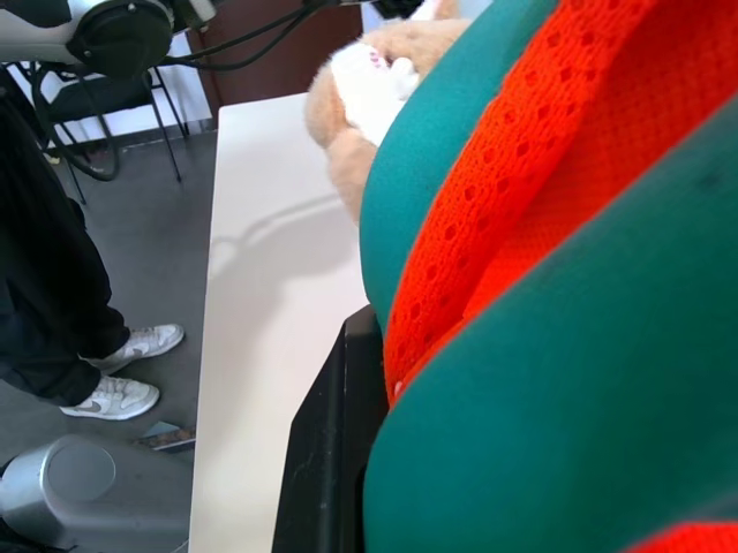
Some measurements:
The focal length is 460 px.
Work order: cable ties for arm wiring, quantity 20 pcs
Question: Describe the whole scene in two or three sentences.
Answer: Smooth teal surfaces and bright orange-red mesh fill the right side of the view, in front of a white table with a tan and white plush toy on it. To the left, a person in dark trousers and pale sneakers stands on a grey floor near a grey rounded container. A dark chair and part of a white and black machine with cables can be seen at the top left.

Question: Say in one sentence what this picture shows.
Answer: A plush toy sits on a white table behind a large teal and orange-red mesh object close to the camera, with someone's legs visible off to the left.

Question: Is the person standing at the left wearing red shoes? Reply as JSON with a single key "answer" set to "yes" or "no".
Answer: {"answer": "no"}

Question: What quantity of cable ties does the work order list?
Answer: 20 pcs

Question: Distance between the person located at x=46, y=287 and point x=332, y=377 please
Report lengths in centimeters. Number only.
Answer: 96.6

